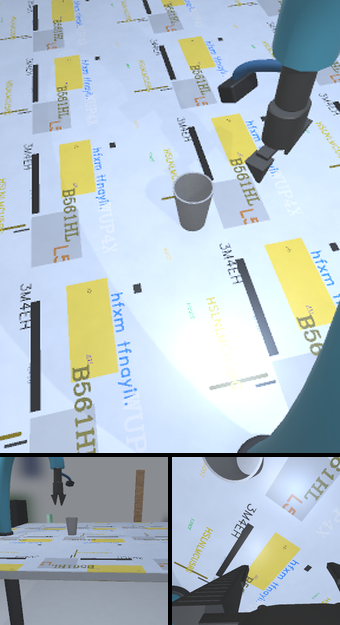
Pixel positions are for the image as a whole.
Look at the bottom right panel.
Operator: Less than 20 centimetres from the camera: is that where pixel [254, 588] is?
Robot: nope
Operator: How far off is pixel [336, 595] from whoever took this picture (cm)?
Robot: 33.9 centimetres
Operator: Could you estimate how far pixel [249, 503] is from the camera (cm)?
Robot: 27.5 centimetres
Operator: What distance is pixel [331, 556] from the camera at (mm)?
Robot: 293 millimetres
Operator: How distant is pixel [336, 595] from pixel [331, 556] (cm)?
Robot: 13.7 centimetres
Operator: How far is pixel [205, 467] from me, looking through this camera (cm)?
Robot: 26.2 centimetres
